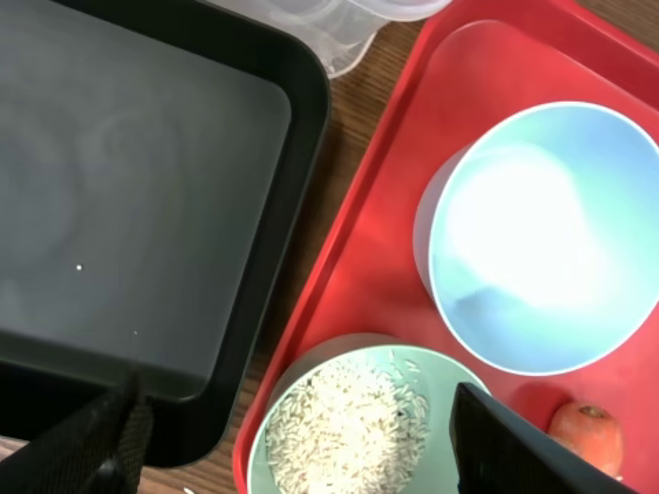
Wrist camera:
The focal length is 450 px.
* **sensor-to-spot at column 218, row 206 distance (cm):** 21
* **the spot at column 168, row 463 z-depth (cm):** 19
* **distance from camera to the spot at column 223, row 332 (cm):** 22
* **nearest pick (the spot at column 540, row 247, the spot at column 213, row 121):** spot at column 213, row 121
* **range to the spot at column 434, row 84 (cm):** 22
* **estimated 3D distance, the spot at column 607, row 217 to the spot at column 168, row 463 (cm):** 24
